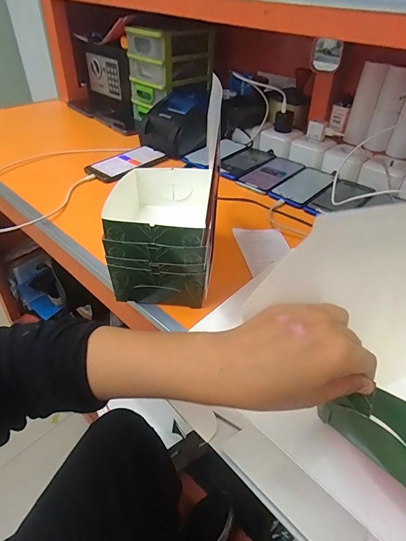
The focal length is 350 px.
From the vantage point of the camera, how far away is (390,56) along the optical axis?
0.694m

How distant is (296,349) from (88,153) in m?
0.748

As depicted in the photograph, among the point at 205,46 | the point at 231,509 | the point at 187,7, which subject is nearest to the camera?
the point at 187,7

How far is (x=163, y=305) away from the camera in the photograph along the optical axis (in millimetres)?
440

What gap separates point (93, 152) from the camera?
0.812m

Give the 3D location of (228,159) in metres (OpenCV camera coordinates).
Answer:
(0.059, -0.254, 0.791)

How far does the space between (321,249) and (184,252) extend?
158mm

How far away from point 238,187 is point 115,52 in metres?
0.599

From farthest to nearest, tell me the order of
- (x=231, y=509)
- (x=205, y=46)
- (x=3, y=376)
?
(x=205, y=46) > (x=231, y=509) > (x=3, y=376)

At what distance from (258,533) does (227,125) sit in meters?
0.959

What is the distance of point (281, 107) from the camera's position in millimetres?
778

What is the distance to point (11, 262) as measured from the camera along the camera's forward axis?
4.066 ft

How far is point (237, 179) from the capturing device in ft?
2.346

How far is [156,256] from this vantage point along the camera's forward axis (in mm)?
379

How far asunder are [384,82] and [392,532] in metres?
0.755

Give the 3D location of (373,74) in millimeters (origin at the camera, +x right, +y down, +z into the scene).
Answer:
(346, -399, 703)

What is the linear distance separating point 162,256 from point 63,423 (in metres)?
1.078

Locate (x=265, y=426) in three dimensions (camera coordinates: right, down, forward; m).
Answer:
(0.055, 0.138, 0.307)

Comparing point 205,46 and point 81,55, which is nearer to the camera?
point 205,46

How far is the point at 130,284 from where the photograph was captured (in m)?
0.414

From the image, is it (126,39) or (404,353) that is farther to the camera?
(126,39)

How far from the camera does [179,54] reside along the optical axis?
2.865ft

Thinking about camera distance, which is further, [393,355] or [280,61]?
[280,61]
